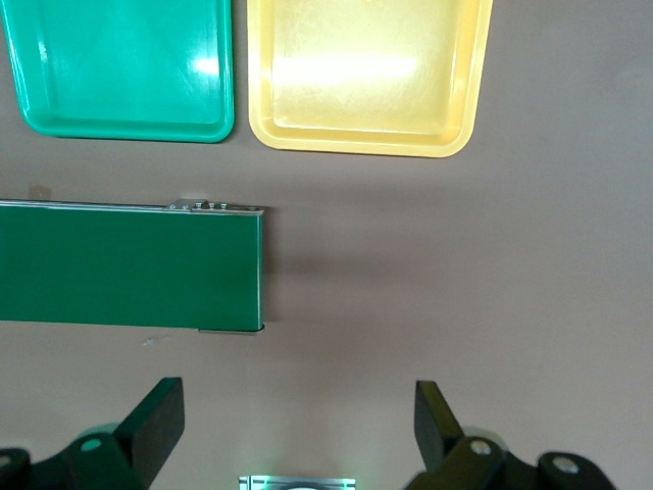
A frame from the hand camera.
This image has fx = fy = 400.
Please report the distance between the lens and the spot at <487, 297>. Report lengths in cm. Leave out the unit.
55.8

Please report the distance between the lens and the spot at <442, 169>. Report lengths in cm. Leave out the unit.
50.4

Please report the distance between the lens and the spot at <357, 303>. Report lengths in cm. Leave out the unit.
56.3

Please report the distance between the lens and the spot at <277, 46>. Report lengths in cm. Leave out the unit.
46.1

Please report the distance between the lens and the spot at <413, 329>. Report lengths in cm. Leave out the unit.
57.5

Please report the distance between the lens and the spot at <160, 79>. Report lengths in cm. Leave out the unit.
47.3

